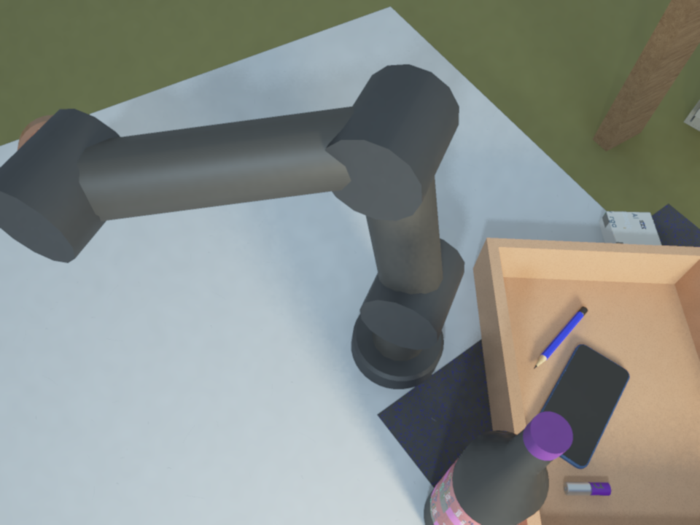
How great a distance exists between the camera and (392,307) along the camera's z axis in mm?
620

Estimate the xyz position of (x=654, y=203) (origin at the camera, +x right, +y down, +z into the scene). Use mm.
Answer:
(1041, -203, 2123)

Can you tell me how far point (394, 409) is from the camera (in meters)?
0.748

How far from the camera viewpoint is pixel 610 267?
840mm

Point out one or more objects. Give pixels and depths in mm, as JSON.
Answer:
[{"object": "pencil", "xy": [561, 335], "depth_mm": 806}, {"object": "bottle", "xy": [500, 475], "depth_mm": 490}]

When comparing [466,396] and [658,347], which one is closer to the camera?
[466,396]

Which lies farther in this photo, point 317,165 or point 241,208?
point 241,208

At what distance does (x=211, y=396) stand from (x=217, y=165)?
357 millimetres

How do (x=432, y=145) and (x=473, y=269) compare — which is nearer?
(x=432, y=145)

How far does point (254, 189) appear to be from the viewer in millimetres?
491

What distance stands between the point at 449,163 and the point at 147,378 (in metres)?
0.545

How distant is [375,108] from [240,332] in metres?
0.410

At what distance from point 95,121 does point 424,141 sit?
0.265 meters

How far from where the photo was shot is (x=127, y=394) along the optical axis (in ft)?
2.410

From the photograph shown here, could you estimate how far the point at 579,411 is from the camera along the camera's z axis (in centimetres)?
75.2

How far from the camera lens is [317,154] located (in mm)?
478

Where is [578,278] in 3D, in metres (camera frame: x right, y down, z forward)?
(0.318, 0.023, 0.864)

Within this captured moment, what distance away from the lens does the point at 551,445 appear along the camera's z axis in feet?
1.409
